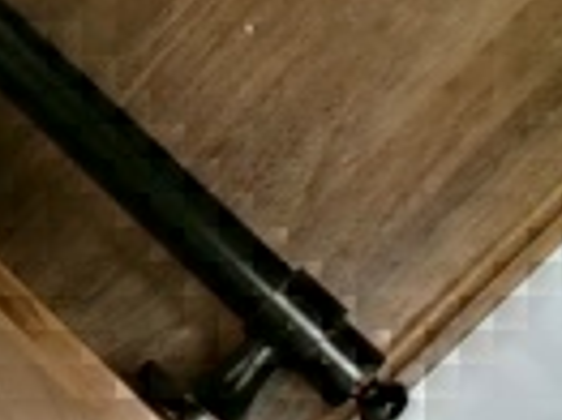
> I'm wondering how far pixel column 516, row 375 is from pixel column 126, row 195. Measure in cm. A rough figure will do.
Pixel column 516, row 375 lies at a distance from pixel column 126, row 195 of about 16 cm.
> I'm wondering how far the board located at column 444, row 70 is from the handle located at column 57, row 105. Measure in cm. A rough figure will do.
The board located at column 444, row 70 lies at a distance from the handle located at column 57, row 105 of about 15 cm.
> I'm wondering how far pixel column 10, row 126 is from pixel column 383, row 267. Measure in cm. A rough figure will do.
Pixel column 10, row 126 lies at a distance from pixel column 383, row 267 of about 14 cm.
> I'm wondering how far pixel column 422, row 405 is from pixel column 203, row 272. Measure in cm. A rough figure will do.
Pixel column 422, row 405 lies at a distance from pixel column 203, row 272 of about 12 cm.
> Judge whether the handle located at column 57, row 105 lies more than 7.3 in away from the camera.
Yep.
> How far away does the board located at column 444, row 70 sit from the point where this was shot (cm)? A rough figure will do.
The depth of the board located at column 444, row 70 is 47 cm.
